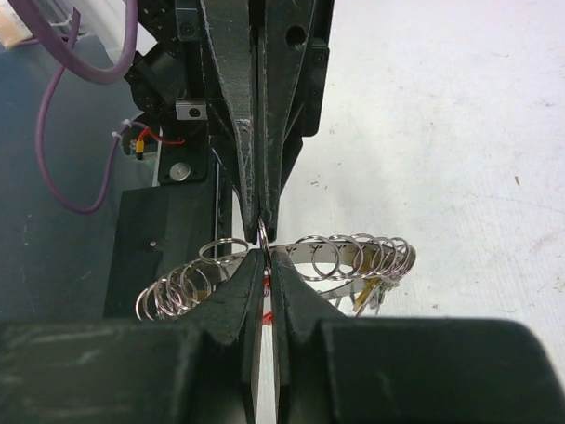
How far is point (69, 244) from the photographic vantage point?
0.486 m

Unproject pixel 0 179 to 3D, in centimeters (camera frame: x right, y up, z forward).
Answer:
(-44.0, 5.0, 55.6)

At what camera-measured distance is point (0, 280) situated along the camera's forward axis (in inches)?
18.77

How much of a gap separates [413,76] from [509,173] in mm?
190

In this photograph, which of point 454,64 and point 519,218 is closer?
point 519,218

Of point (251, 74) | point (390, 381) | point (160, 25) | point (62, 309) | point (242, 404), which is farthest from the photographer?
point (62, 309)

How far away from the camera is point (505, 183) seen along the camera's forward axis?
0.432 m

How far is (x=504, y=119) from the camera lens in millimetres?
469

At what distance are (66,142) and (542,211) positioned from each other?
26.00 inches

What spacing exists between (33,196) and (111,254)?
0.177m

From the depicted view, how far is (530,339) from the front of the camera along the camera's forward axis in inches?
1.31

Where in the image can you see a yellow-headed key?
(364,293)

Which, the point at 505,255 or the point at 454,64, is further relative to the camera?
the point at 454,64

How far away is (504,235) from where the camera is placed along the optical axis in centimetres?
40.6

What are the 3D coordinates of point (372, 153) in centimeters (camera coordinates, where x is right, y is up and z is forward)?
(11.6, 7.5, 47.8)

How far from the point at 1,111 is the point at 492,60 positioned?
31.23 inches

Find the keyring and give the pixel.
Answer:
(351,256)

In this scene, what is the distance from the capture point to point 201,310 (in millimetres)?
86

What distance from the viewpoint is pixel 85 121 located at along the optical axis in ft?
1.908
